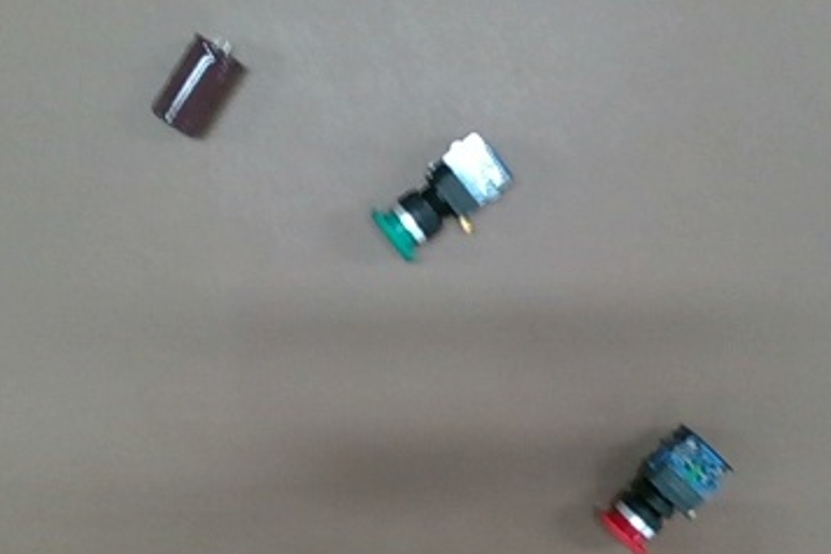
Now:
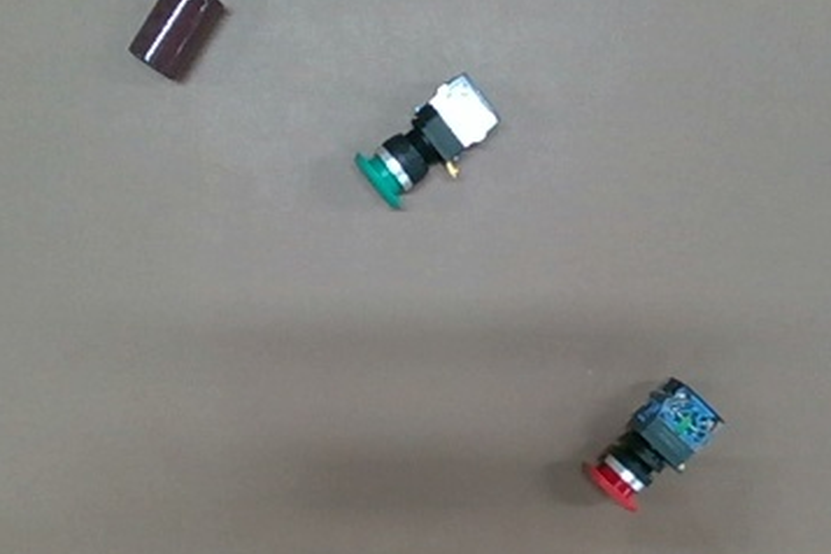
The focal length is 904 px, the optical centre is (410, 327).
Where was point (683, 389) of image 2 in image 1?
[692, 438]
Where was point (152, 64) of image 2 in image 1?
[172, 122]
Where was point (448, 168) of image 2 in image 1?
[461, 223]
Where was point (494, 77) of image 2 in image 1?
[506, 134]
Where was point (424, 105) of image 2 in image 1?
[438, 161]
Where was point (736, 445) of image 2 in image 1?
[745, 491]
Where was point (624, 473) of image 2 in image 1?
[634, 519]
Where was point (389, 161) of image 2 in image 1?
[404, 216]
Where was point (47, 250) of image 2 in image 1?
[71, 301]
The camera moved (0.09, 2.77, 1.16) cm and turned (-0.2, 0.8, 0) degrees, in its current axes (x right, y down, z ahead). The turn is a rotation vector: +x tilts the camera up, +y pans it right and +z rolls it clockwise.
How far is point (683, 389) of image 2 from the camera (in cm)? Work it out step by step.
Same point in image 1: (692, 438)
Lens distortion: small
Without the rotation = (692, 438) rotated by (0.2, -0.8, 0) degrees = (678, 434)
Disparity in y = 434 − 389 = 45 px
Pixels from centre = 434 − 327 = 107 px
Depth = (focal length × move down − pixels from centre × move ahead) / disparity = (904 × 2.77 − 107 × 1.16) / 45 = (2504.08 − 124.12) / 45 = 2379.96 / 45 = 52.9 cm
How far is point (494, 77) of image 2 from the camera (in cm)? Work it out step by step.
Same point in image 1: (506, 134)
Lens distortion: small
Without the rotation = (506, 134) rotated by (0.2, -0.8, 0) degrees = (493, 131)
Disparity in y = 131 − 77 = 54 px
Pixels from centre = 131 − 327 = -196 px
Depth = (focal length × move down − pixels from centre × move ahead) / disparity = (904 × 2.77 − (-196) × 1.16) / 54 = (2504.08 − (-227.36)) / 54 = 2731.44 / 54 = 50.6 cm
